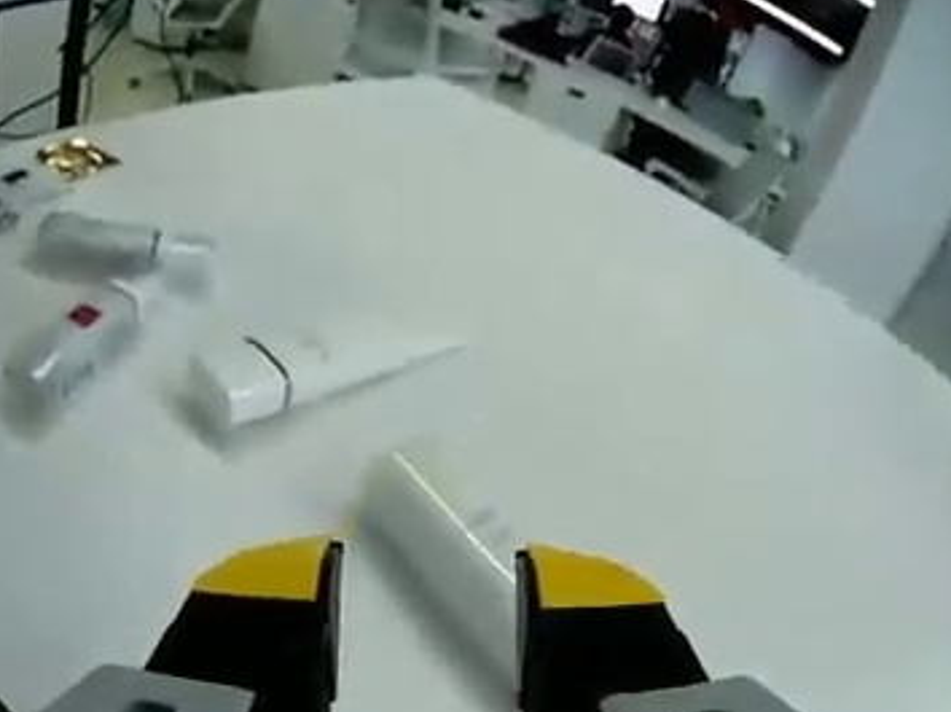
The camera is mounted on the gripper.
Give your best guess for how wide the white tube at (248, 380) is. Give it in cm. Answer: 3.5 centimetres.
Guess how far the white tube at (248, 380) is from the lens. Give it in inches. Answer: 10.2 inches.
